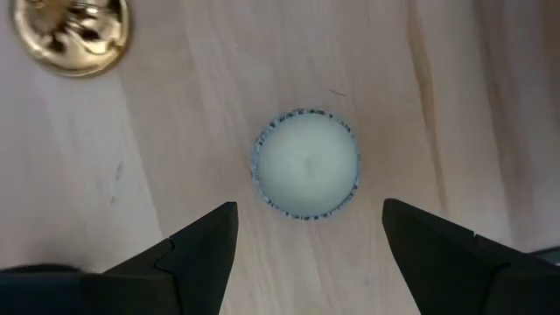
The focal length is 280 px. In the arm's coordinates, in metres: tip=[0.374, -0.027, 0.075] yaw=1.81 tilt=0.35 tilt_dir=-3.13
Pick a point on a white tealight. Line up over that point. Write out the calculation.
White tealight: pixel (308, 157)
Spot straight below the gripper: (293, 194)
Gap right in the picture: about 0.008 m
Gap up in the picture: about 0.021 m
Picture right, in the arm's axes = (cos(yaw), sin(yaw)) = (cos(1.81), sin(1.81)) = (-0.237, 0.972)
Picture up, in the arm's axes = (-sin(yaw), cos(yaw)) = (-0.972, -0.237)
Move = gap right * picture right + gap up * picture up = 0.008 * (-0.237, 0.972) + 0.021 * (-0.972, -0.237) = (-0.022, 0.003) m
Goal = tip + move = (0.374, -0.027) + (-0.022, 0.003) = (0.352, -0.024) m
Length of the move = sqrt((-0.022)^2 + 0.003^2) = 0.022 m
Lined up before the move (within 0.02 m)? 0.022 >= 0.02, so no
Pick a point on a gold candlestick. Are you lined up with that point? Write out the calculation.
Gold candlestick: pixel (73, 31)
Spot straight below the gripper: (293, 194)
Gap right in the picture: about -0.126 m
Gap up in the picture: about 0.094 m
Picture right, in the arm's axes = (cos(yaw), sin(yaw)) = (cos(1.81), sin(1.81)) = (-0.237, 0.972)
Picture up, in the arm's axes = (-sin(yaw), cos(yaw)) = (-0.972, -0.237)
Move = gap right * picture right + gap up * picture up = -0.126 * (-0.237, 0.972) + 0.094 * (-0.972, -0.237) = (-0.062, -0.145) m
Goal = tip + move = (0.374, -0.027) + (-0.062, -0.145) = (0.312, -0.172) m
Length of the move = sqrt((-0.062)^2 + (-0.145)^2) = 0.158 m
Lined up (within 0.02 m)? 0.158 >= 0.02, so no
